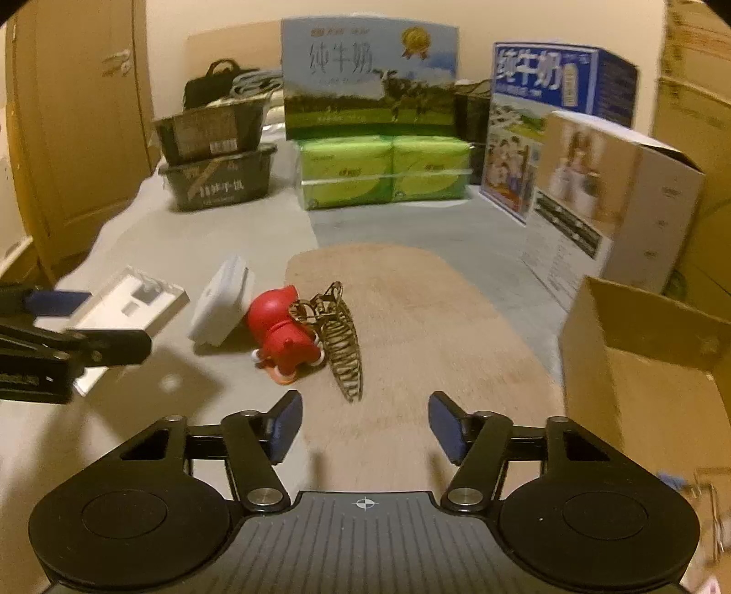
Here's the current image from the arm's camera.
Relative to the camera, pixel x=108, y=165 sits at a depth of 48.4 inches.
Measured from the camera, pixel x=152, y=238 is 16.7 inches away.
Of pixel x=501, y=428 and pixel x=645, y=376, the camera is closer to pixel x=501, y=428.
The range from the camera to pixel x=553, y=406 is 8.3 inches.
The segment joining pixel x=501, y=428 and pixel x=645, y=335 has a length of 10.0 inches.
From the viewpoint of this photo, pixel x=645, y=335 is 8.9 inches away.
